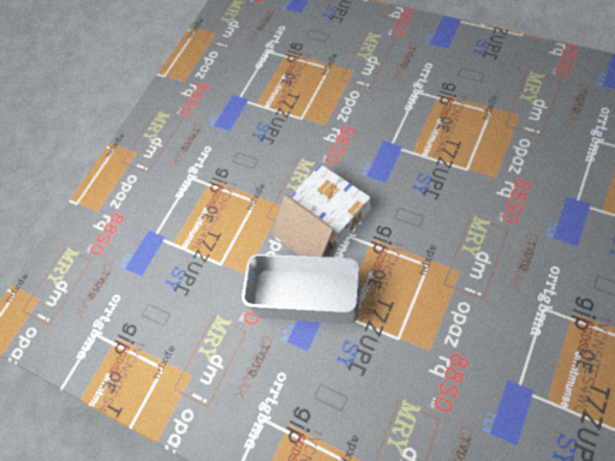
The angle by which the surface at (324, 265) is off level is 90°.
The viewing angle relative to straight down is 26°.
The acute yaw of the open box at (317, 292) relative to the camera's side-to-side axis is 6°.
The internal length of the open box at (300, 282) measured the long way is 15.7cm.
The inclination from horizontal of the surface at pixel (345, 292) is 0°.
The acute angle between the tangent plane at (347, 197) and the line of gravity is 90°.
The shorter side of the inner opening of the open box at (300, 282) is 7.4cm.
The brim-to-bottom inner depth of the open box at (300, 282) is 6.3cm.
